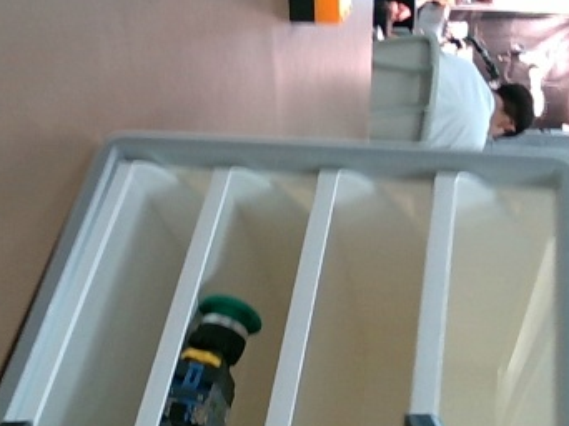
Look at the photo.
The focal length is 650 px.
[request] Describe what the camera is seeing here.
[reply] A grey divided bin on a brown surface with a green-capped push button in one compartment, and a person in a white shirt sitting in the background.
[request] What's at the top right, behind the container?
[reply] A person in a white shirt
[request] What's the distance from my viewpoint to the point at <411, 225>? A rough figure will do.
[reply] ~41cm
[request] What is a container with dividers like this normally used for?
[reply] It's normally used to keep parts or small items sorted in separate compartments.
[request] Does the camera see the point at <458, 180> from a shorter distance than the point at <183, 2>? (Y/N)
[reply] Y
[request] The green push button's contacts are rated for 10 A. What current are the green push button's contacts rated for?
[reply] They're rated for 10 A.
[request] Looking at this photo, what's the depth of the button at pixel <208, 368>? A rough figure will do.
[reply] ~34cm
